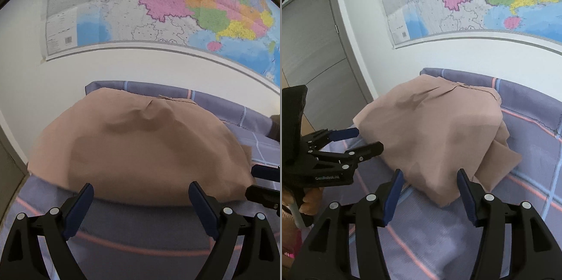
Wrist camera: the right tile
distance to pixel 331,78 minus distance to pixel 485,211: 31 in
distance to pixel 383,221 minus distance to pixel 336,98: -34 in
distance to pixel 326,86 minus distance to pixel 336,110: -5 in
